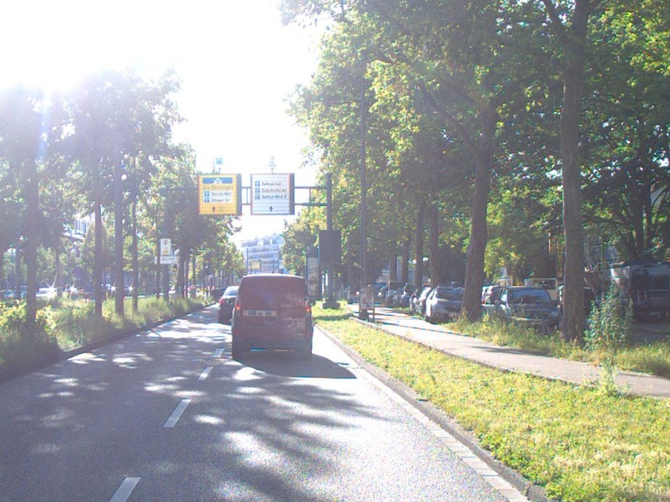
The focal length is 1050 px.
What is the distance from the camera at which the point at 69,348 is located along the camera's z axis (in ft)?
73.1

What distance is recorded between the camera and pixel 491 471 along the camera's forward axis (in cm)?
891

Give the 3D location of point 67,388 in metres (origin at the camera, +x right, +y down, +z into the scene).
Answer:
(-4.03, 1.98, 15.63)

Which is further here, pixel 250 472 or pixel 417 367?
pixel 417 367

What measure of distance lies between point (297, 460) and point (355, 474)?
0.88 m

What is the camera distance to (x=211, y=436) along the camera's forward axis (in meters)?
10.7

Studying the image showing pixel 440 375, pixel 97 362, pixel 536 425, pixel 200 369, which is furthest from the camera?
pixel 97 362

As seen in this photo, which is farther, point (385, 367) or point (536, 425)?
point (385, 367)

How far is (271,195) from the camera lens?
196 ft

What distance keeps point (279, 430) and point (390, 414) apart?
2.01m

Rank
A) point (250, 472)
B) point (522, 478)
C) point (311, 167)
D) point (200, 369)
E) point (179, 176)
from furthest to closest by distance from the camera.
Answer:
point (311, 167), point (179, 176), point (200, 369), point (250, 472), point (522, 478)

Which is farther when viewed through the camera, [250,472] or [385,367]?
[385,367]

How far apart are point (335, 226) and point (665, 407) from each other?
194ft

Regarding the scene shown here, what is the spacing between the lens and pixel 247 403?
13.7 m

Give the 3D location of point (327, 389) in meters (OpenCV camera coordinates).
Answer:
(-0.11, 2.01, 15.96)

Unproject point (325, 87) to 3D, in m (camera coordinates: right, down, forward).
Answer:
(-0.42, -6.37, 43.24)

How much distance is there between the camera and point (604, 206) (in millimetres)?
56441

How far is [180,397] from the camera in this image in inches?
569

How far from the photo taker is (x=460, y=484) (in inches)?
327

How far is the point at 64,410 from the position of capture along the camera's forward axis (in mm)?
12706

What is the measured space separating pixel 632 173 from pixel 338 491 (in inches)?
1947

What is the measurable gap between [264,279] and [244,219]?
4397cm

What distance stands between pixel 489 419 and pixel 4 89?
14041 millimetres
